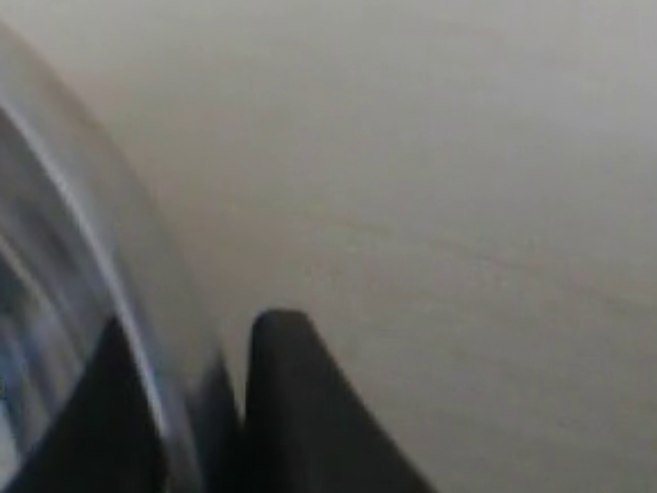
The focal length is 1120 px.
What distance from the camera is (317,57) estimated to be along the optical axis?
16.1cm

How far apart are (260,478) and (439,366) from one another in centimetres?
7.0

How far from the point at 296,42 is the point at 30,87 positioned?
0.129ft

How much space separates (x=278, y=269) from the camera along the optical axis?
0.522ft

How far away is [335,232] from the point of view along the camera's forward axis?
0.159 metres

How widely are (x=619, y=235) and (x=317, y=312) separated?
41mm

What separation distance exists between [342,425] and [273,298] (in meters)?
0.063

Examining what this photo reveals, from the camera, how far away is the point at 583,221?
0.155m

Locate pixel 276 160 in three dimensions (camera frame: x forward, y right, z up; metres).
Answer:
(0.160, -0.007, 0.012)

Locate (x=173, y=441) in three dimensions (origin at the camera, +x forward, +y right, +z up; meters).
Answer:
(0.092, -0.012, -0.015)

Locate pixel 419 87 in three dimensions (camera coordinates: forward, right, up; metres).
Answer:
(0.159, 0.013, 0.022)

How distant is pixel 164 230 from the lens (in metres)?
0.158

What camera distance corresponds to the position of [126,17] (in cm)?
16.4

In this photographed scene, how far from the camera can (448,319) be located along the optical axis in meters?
0.156

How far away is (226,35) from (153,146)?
0.020 metres

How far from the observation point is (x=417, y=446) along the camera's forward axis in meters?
0.156

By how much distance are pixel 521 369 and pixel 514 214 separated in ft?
0.067

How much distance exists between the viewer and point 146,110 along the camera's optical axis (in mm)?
163
